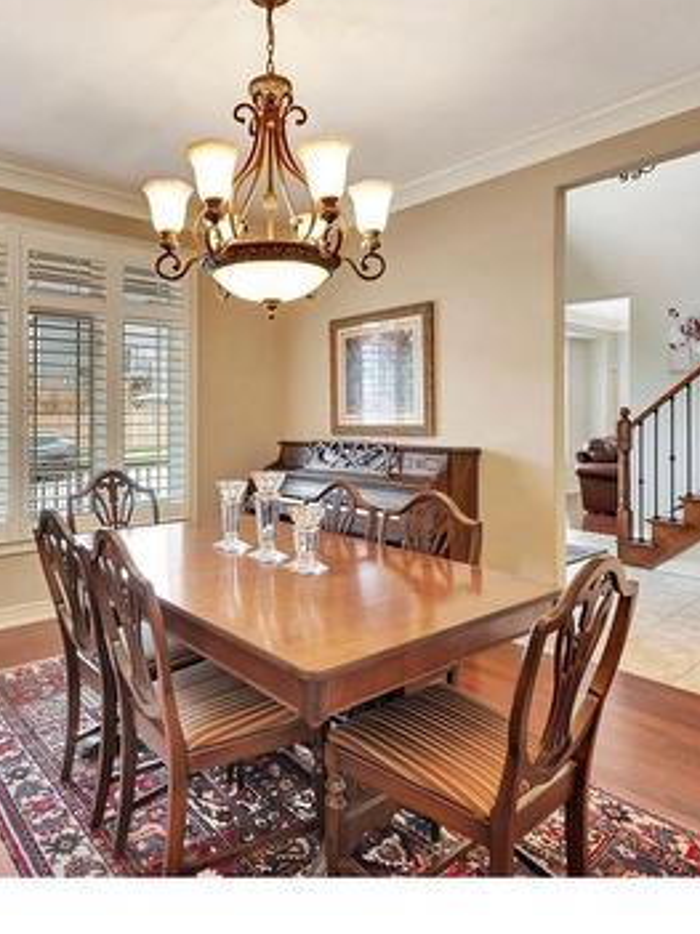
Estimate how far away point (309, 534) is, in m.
2.01
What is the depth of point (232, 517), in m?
2.38
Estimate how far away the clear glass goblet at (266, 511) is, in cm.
224.8
